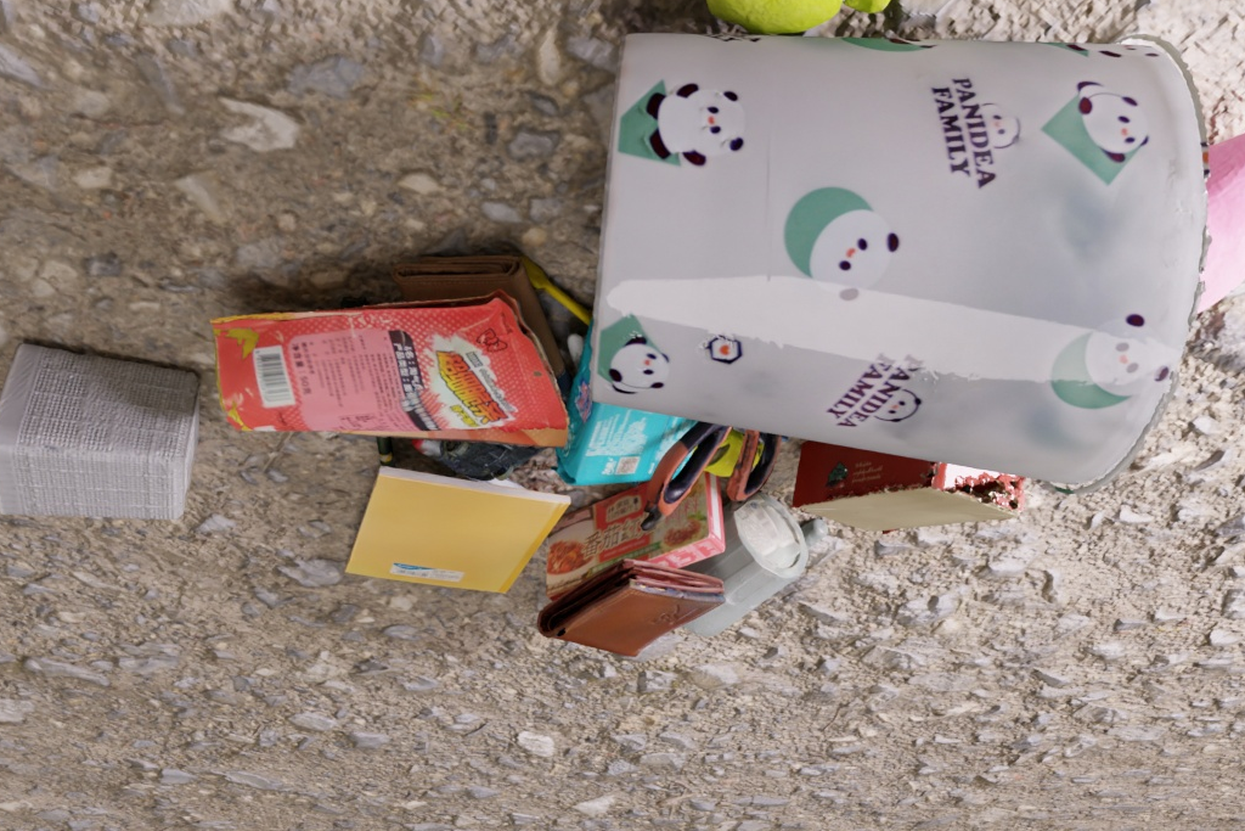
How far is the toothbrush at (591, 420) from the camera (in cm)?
80.2
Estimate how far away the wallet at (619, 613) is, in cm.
86.9
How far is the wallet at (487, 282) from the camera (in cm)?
71.6
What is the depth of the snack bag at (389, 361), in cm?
70.0
